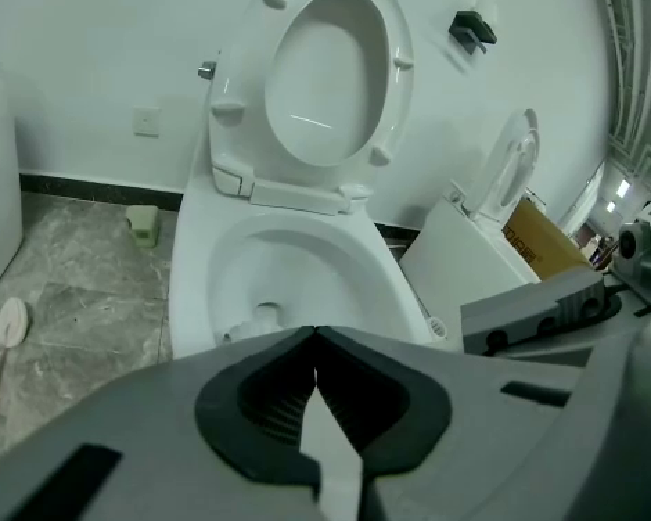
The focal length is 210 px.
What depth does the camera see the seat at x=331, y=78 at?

29.1 centimetres.

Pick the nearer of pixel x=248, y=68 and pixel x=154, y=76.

Pixel x=248, y=68.

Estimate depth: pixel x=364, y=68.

29.3 centimetres.

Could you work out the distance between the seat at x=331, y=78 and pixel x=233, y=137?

21.4 centimetres.

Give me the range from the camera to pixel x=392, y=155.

38.0 centimetres.

